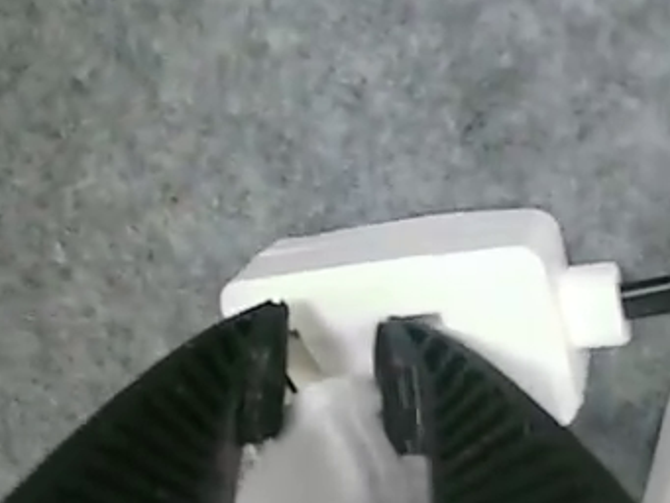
**Give me the range from the camera to the white two-prong plug @ (x=333, y=486). Tell me briefly.**
Around 11.2 centimetres.

**Where along the depth axis is the white outlet socket @ (x=429, y=287), counting from the camera? Tell me briefly.**
Maybe 11.6 centimetres.

**The surface at (x=323, y=69) or the surface at (x=103, y=291), farther from camera? Tell me briefly.**
The surface at (x=103, y=291) is further.

**Which is the far one, the surface at (x=329, y=362) or the surface at (x=77, y=203)? Tell me briefly.**
The surface at (x=77, y=203) is the farther one.

**What's the distance from my viewpoint to the surface at (x=397, y=403)? Tell me briefly.**
Roughly 11.2 centimetres from the viewpoint.

**Relative to the camera, is the surface at (x=423, y=42) farther off than the surface at (x=114, y=297)? True or false?**
False

